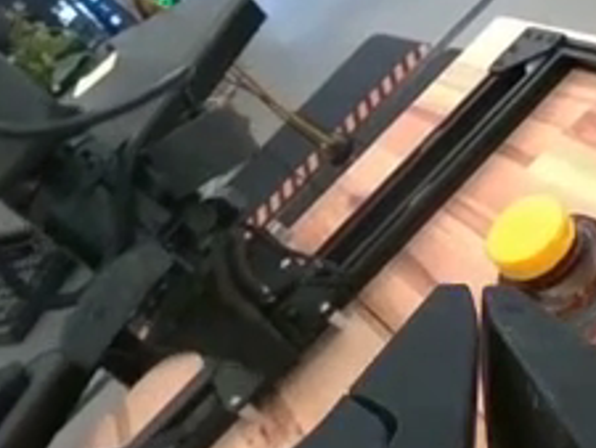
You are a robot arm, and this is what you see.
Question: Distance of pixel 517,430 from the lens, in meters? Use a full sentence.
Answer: The depth of pixel 517,430 is 0.083 m.

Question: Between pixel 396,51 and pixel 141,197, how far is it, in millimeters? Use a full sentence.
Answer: The real-world distance between pixel 141,197 and pixel 396,51 is approximately 2937 mm.

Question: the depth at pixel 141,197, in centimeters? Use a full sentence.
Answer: Pixel 141,197 is at a depth of 46.1 cm.

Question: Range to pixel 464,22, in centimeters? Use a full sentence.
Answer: Along the camera's viewing axis, pixel 464,22 is 307.2 cm out.

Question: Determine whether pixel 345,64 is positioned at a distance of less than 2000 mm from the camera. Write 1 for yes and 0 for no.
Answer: 0

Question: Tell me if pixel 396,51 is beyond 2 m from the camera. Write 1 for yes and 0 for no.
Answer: 1

